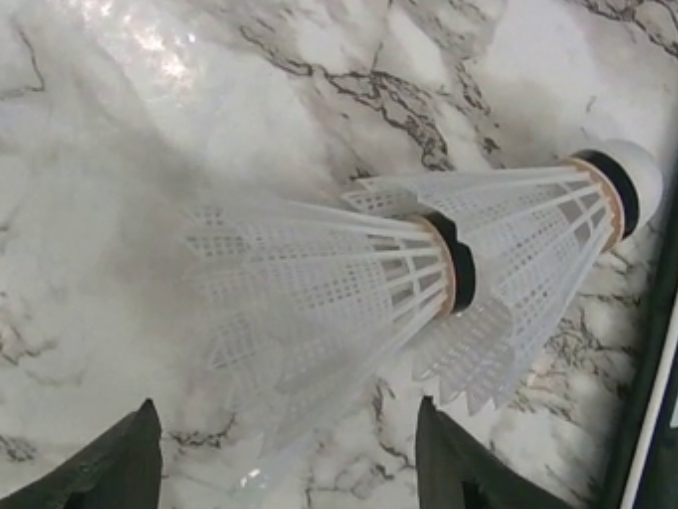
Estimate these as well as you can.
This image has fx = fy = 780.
Relative to the jaws, the side-to-side position of the white shuttlecock seen at (337, 301) is 1.1 centimeters right.
The fingertips would come level with the white shuttlecock seen at (337, 301) after a forward move of 4.3 centimeters.
